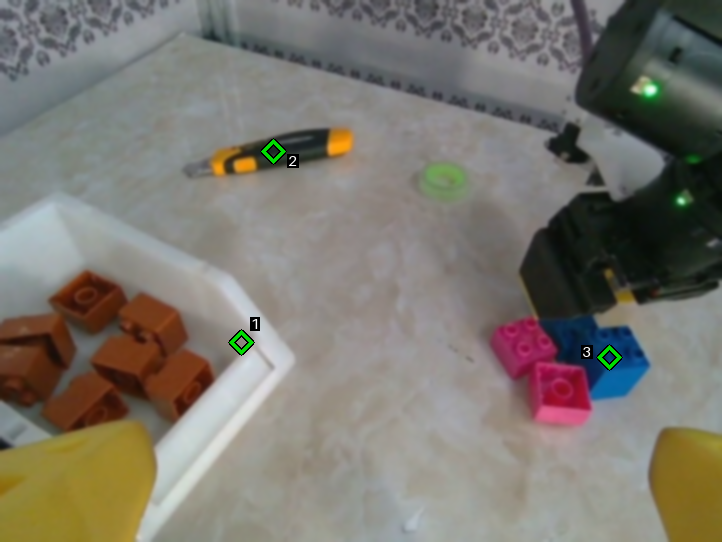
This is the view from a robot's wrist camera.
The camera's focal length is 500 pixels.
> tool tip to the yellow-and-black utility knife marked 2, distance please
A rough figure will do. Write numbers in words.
Forty-one centimetres.
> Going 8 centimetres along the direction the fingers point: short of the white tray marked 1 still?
Yep.
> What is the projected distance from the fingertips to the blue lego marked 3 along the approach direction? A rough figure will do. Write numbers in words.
Eighteen centimetres.
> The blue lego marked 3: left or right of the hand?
Right.
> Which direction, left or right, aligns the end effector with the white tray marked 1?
Left.
